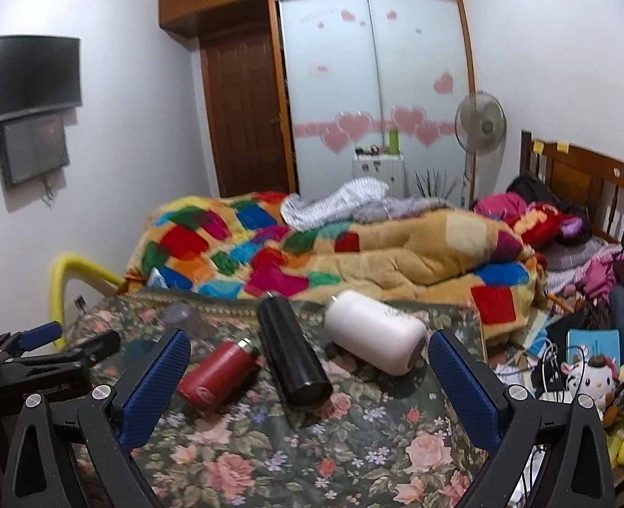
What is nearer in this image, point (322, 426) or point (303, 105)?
point (322, 426)

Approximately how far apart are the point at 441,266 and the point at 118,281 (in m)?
1.621

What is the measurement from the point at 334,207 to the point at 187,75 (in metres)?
2.433

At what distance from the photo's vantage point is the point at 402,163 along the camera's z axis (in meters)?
1.791

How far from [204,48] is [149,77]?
0.965 meters

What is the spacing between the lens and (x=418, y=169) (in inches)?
82.25

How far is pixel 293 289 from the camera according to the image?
2.402 ft

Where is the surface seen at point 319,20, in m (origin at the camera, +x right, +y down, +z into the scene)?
(0.069, -1.795, 1.637)

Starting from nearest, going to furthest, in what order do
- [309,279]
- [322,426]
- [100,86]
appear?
[322,426] < [309,279] < [100,86]

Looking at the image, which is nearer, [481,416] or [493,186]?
[481,416]

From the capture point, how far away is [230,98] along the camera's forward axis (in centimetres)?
250.4

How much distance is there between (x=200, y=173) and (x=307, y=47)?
1662mm

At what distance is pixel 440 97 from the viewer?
182.0cm

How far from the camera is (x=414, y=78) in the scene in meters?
1.778

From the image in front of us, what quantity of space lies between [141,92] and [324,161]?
1.580m

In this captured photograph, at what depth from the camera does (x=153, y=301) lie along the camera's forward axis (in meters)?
0.691

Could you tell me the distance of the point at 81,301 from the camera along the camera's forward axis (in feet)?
3.751

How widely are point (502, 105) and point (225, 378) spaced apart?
83.79 inches

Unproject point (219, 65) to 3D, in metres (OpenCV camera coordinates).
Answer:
(-0.943, -1.943, 2.342)

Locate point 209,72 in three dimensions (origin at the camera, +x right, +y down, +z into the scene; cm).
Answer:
(-105.8, -189.2, 237.5)

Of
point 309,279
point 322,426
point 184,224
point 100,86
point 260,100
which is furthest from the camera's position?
point 260,100

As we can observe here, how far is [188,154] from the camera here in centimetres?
245.6

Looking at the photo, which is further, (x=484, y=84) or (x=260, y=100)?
(x=260, y=100)
